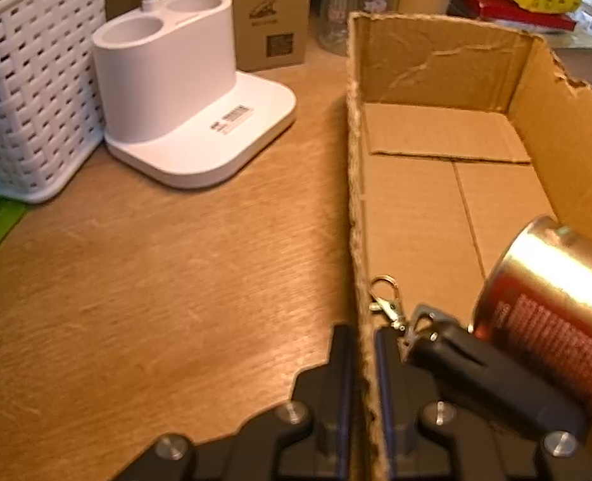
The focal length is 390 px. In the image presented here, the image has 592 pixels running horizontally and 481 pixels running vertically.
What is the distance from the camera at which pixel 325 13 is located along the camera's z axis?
0.282m

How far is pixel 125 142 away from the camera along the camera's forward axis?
0.203m

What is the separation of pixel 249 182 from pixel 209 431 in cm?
12.4

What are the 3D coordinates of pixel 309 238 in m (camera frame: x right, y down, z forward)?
(0.006, -0.001, 0.179)

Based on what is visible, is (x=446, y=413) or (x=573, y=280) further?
(x=573, y=280)

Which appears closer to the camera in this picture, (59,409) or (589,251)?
(589,251)

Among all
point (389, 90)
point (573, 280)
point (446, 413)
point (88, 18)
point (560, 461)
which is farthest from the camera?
point (389, 90)

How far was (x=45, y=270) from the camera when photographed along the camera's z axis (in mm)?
164

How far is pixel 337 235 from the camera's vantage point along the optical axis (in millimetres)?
180

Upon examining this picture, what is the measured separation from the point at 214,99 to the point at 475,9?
0.331 metres

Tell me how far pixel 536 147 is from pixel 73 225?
0.883ft

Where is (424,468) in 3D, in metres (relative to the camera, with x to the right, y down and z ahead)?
(0.024, 0.045, 0.064)

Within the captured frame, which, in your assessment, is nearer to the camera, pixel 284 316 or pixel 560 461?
pixel 560 461

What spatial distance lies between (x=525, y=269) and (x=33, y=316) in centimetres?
20.0

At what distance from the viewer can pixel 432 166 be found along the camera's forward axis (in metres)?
0.205

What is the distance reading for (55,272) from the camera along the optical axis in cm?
16.4

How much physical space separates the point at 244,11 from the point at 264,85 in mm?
63

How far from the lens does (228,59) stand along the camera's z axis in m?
0.224

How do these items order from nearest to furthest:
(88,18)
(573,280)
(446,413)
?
(446,413) → (573,280) → (88,18)

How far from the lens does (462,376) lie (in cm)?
9.7

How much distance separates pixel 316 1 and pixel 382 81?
15.4 centimetres

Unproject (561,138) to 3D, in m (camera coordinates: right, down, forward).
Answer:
(0.146, -0.059, 0.175)

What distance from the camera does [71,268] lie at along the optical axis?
166mm
